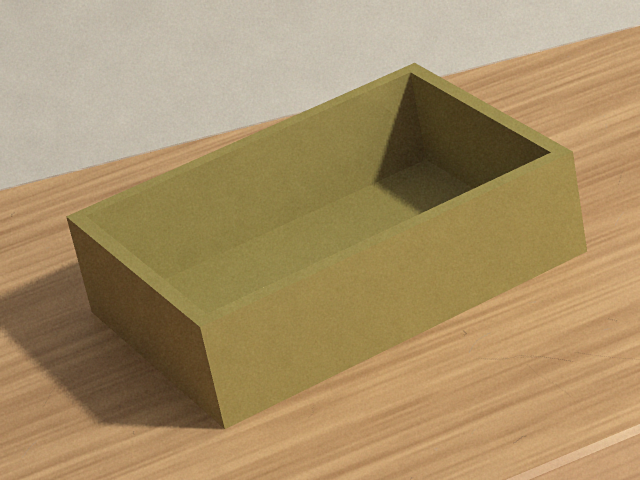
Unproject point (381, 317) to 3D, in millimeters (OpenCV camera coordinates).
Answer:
(21, 27, 848)

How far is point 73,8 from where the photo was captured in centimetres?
114.9

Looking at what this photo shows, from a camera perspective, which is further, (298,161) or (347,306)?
(298,161)

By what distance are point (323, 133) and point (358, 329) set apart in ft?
0.367

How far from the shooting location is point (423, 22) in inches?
42.13

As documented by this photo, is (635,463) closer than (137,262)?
Yes

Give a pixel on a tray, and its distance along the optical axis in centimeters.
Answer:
[314, 214], 93.8 centimeters

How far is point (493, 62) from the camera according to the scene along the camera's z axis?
40.39 inches

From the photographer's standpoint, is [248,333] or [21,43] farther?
[21,43]

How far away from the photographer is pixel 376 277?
33.06 inches

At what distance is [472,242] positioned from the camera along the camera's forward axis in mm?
856

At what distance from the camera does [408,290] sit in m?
0.849

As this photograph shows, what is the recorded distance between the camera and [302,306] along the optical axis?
2.716 ft

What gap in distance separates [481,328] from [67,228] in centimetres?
19.7

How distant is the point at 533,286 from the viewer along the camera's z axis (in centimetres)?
87.2

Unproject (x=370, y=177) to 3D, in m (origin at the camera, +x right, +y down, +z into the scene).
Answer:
(0.020, -0.024, 0.949)

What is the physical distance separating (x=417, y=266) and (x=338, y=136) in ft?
0.336

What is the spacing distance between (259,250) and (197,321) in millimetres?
114
